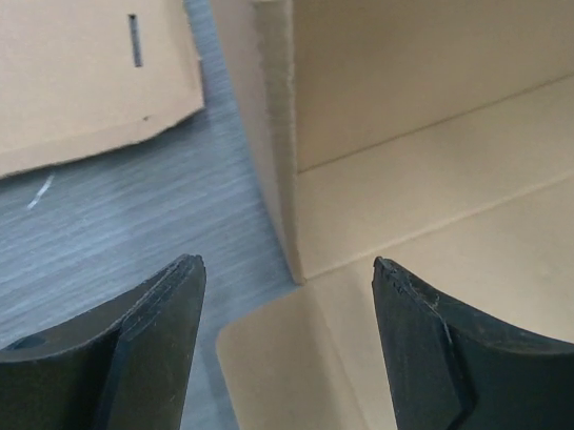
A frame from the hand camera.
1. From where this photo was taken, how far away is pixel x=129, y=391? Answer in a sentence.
That's 0.083 m.
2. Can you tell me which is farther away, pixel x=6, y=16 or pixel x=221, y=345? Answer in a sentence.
Pixel x=6, y=16 lies farther out.
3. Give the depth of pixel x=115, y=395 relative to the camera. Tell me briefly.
Approximately 0.077 m.
